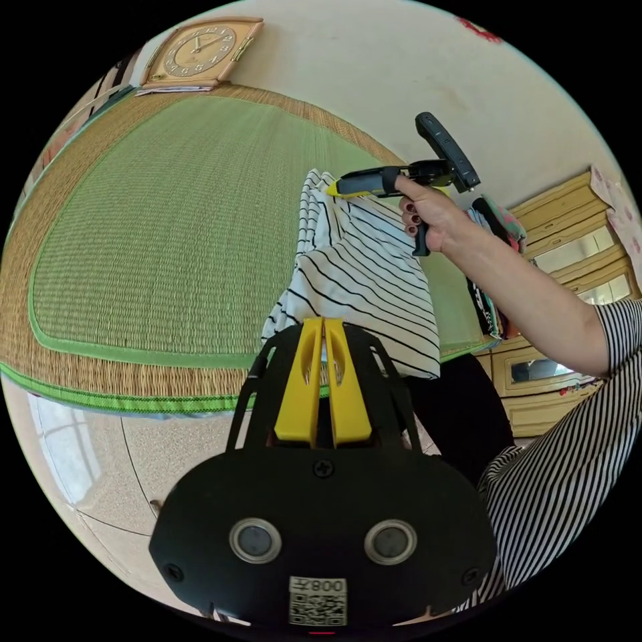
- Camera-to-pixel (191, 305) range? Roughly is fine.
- 16 centimeters
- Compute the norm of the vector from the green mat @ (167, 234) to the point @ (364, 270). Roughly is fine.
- 26 centimeters
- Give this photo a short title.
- Handling striped fabric with grippers
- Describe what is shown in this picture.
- A person in a striped top holds a black and yellow hand-held gripper over a piece of white fabric with black stripes on a woven mat, with another gripper in the foreground, a clock at the back and wooden cabinets on the right.
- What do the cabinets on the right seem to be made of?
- Light-coloured wood
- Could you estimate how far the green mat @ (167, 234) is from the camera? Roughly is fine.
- 15 centimeters
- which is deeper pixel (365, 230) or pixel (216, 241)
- pixel (365, 230)
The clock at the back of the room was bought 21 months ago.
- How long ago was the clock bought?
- The clock was bought 21 months ago.
